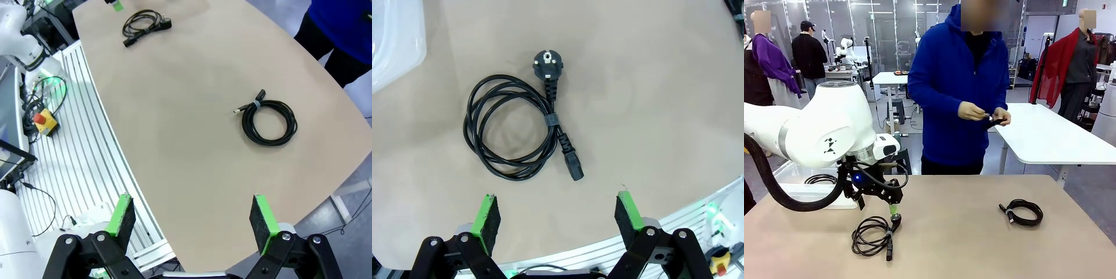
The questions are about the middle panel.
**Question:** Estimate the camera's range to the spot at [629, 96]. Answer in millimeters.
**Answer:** 276

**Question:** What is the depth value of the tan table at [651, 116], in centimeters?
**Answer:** 28.5

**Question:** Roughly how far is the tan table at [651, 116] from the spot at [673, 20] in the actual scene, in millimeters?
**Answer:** 163

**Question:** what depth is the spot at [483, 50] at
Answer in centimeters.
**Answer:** 24.9

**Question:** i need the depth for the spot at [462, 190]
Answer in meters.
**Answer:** 0.292

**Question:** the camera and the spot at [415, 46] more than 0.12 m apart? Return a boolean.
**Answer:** true

